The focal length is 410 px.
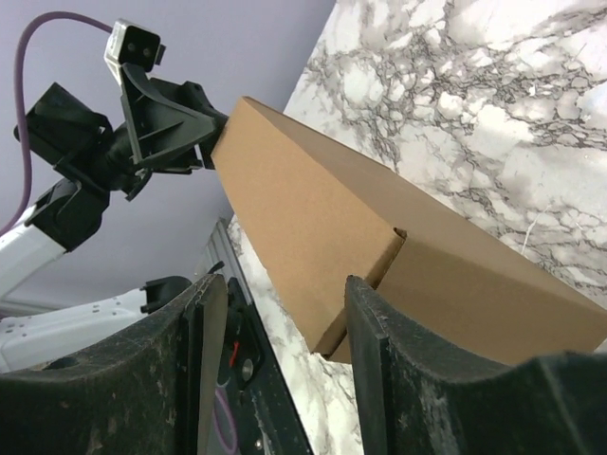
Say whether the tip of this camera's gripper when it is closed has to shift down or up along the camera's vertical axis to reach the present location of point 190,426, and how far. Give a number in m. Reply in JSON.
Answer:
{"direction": "down", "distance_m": 0.027}

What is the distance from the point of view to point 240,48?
72.0 cm

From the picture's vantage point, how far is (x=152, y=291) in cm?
57.7

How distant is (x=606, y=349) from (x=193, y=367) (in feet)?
0.82

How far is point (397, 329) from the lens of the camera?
9.0 cm

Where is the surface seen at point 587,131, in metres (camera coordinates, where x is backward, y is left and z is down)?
(-0.284, -0.196, -0.066)

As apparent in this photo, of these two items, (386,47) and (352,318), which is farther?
(386,47)

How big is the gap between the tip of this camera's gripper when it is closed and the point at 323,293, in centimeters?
2.7

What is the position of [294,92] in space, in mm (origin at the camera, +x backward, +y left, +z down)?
(-727, 16, -238)

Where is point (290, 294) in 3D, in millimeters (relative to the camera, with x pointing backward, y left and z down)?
(-188, 6, 30)

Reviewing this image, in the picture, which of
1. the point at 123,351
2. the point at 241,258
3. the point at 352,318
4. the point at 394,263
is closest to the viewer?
the point at 123,351

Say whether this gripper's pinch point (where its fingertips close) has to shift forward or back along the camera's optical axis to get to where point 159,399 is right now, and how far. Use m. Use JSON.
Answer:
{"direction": "back", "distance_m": 0.072}

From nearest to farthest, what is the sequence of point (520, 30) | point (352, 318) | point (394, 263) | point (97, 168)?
point (352, 318) → point (394, 263) → point (520, 30) → point (97, 168)

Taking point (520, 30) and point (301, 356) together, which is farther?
point (301, 356)

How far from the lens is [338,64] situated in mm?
618

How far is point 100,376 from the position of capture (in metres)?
0.06

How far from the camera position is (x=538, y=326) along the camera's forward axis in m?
0.20

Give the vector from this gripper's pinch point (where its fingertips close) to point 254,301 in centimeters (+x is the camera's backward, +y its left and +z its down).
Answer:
(-49.2, 6.9, 9.6)

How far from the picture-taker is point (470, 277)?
0.556 ft

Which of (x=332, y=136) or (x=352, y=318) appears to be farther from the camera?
(x=332, y=136)

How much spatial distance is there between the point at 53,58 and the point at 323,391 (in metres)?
0.64

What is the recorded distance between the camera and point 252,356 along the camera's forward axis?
1.886 ft

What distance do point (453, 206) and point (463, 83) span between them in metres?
0.12

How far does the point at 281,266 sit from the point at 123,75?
0.960ft

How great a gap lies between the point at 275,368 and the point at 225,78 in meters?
0.50

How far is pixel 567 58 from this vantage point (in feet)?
1.02

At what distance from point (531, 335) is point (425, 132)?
26.3 centimetres
